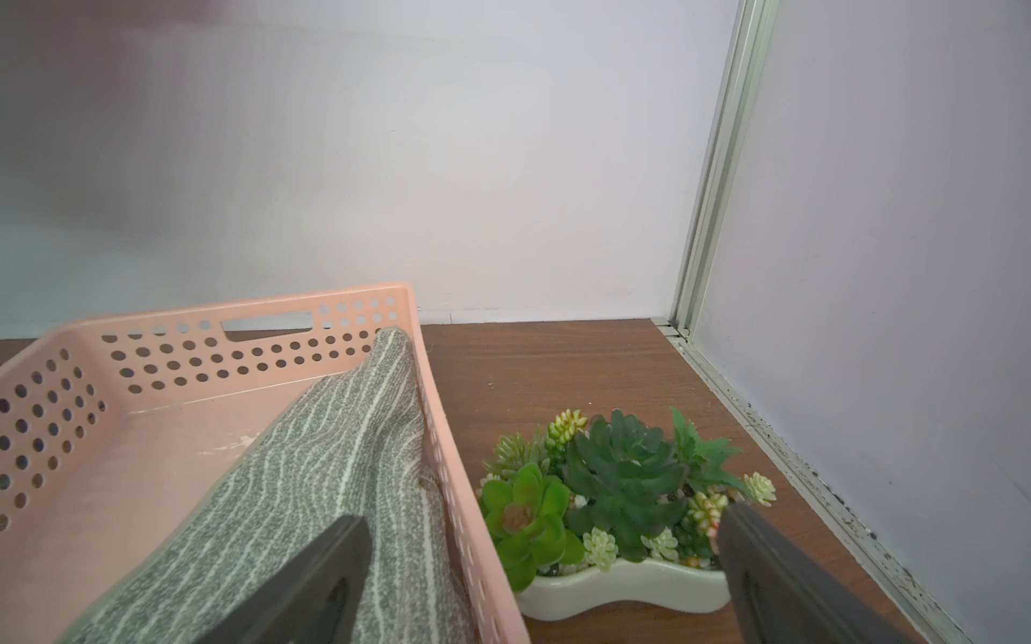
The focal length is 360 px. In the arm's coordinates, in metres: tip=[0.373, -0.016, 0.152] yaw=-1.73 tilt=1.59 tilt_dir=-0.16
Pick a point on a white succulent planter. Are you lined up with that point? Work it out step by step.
White succulent planter: at (614, 502)
Going straight down, the gripper lands at: (527, 632)
Gap right in the image ≈ 0.044 m
Gap up in the image ≈ 0.065 m
Image right, in the arm's axes = (cos(yaw), sin(yaw)) = (cos(-1.73), sin(-1.73)) = (-0.159, -0.987)
Image up, in the arm's axes = (-sin(yaw), cos(yaw)) = (0.987, -0.159)
Move = gap right * image right + gap up * image up = 0.044 * (-0.159, -0.987) + 0.065 * (0.987, -0.159) = (0.057, -0.054) m
Target = tip + move = (0.373, -0.016) + (0.057, -0.054) = (0.430, -0.070) m
Length of the move = sqrt(0.057^2 + (-0.054)^2) = 0.079 m
Lined up (within 0.02 m)? 0.079 >= 0.02, so no
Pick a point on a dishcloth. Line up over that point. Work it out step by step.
Dishcloth: at (335, 474)
Going straight down, the gripper lands at: (527, 632)
Gap right in the image ≈ -0.118 m
Gap up in the image ≈ 0.100 m
Image right, in the arm's axes = (cos(yaw), sin(yaw)) = (cos(-1.73), sin(-1.73)) = (-0.159, -0.987)
Image up, in the arm's axes = (-sin(yaw), cos(yaw)) = (0.987, -0.159)
Move = gap right * image right + gap up * image up = -0.118 * (-0.159, -0.987) + 0.100 * (0.987, -0.159) = (0.117, 0.101) m
Target = tip + move = (0.373, -0.016) + (0.117, 0.101) = (0.490, 0.085) m
Length of the move = sqrt(0.117^2 + 0.101^2) = 0.155 m
Lined up before moving (within 0.02 m)? 0.155 >= 0.02, so no
